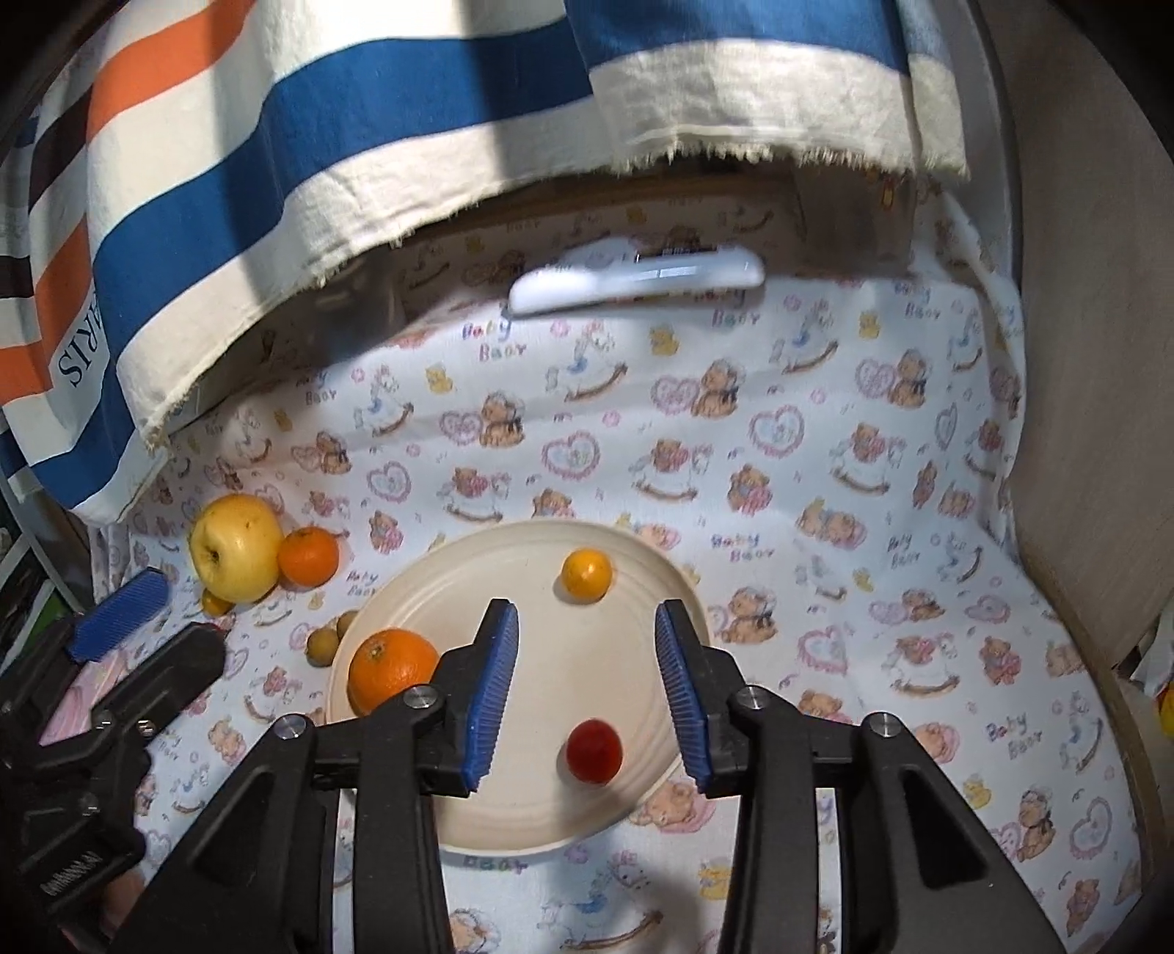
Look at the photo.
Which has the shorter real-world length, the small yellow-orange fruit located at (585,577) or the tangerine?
the small yellow-orange fruit
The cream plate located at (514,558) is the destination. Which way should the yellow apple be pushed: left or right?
right
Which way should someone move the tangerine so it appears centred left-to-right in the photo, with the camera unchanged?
right
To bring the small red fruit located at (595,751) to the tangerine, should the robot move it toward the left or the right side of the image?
left
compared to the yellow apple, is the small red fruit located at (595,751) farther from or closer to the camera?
closer
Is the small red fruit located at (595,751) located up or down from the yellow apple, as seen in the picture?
down
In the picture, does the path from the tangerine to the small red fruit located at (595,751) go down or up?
down
